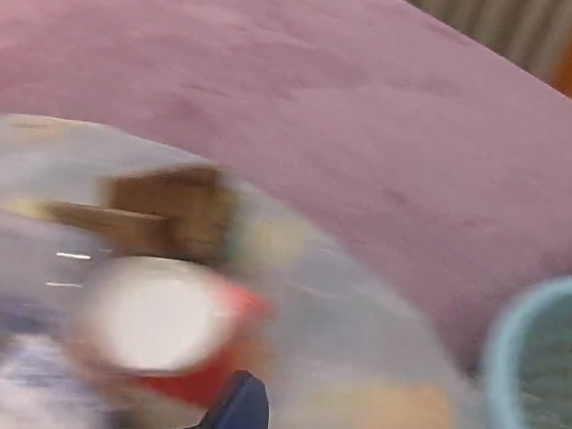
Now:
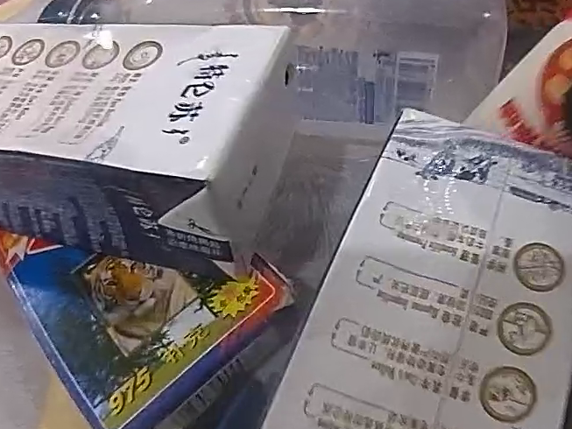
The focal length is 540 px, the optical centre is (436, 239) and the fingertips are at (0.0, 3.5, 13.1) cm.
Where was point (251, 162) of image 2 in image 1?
out of view
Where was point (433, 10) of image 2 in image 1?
[65, 273]
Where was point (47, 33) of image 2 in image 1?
out of view
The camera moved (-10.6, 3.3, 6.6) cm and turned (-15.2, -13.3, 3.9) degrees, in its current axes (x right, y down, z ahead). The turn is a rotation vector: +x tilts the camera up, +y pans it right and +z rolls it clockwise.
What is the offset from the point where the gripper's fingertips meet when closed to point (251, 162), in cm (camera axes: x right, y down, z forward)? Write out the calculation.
Match in image 1: out of view, so can't triangulate
Depth by eye ≈ 11.1 cm
Right of the camera ≈ -4.0 cm
Down from the camera ≈ -1.7 cm
Offset = (right, down, depth) − fingertips = (-4.0, -1.7, 11.1) − (0.0, 3.5, 13.1) = (-4.0, -5.2, -2.0) cm
Would the fingertips close on that exact spot? no
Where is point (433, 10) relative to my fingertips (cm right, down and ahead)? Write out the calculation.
Match in image 1: (65, 273)
Lens distortion: too large to triangulate
Depth by eye ≈ 14.2 cm
Right of the camera ≈ -0.1 cm
Down from the camera ≈ -6.4 cm
Offset = (right, down, depth) − fingertips = (-0.1, -6.4, 14.2) − (0.0, 3.5, 13.1) = (-0.1, -9.9, 1.1) cm
Would the fingertips close on that exact spot? no
